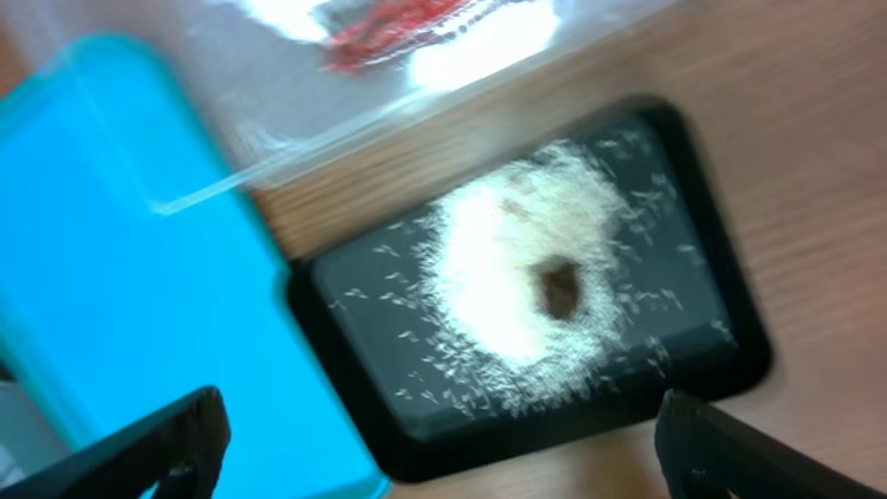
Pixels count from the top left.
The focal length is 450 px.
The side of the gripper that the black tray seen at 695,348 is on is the right.
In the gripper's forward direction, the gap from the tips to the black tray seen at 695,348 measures 17.3 cm.
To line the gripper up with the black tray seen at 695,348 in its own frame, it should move 16.9 cm to the right and 11.4 cm down.
